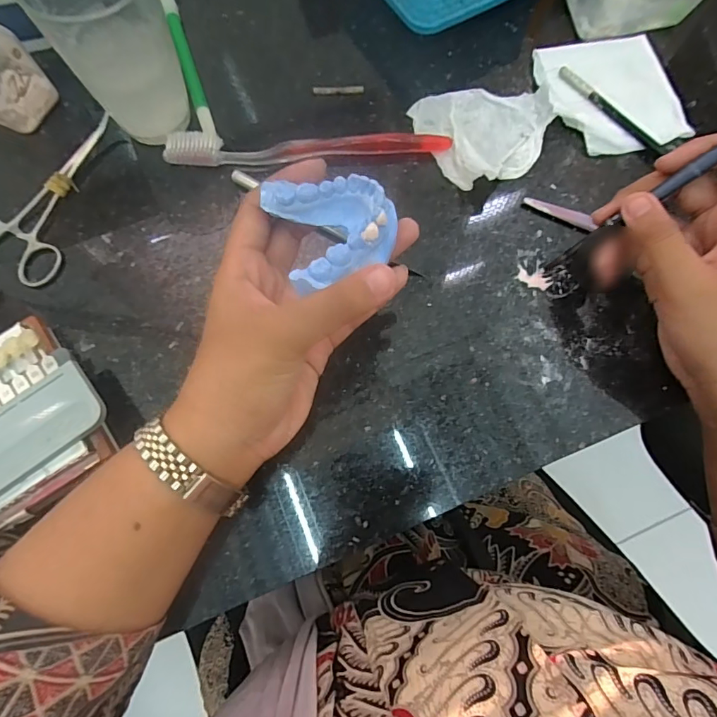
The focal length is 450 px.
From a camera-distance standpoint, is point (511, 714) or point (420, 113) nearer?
point (511, 714)

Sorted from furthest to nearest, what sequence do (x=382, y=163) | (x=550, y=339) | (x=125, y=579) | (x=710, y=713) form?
1. (x=382, y=163)
2. (x=550, y=339)
3. (x=125, y=579)
4. (x=710, y=713)

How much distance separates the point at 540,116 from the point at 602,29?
95mm

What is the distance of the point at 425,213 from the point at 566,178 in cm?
10.1

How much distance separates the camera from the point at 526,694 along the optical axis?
0.16 meters

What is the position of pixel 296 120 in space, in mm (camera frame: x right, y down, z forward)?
(-44, -166, 315)

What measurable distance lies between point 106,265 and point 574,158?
316 mm

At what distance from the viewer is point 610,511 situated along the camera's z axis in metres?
0.95

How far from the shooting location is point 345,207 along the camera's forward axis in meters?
0.22

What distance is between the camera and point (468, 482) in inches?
9.86

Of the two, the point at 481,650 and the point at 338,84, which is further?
the point at 338,84

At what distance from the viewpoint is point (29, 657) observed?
168 millimetres

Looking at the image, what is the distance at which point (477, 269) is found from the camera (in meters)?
0.28

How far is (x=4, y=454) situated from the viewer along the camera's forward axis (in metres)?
0.23

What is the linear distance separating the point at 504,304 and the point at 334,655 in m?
0.22

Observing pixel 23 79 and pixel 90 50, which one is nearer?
pixel 90 50

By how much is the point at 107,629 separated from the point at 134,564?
0.03 m

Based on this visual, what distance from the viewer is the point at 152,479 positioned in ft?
0.62

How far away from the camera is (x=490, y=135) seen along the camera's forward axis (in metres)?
0.31

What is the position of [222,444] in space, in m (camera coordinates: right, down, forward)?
(-0.059, 0.037, 0.195)

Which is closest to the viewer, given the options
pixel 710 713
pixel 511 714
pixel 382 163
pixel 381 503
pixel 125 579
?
pixel 710 713

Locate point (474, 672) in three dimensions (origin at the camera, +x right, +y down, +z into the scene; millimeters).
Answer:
(45, 120, 173)

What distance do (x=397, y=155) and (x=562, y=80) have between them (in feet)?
0.43
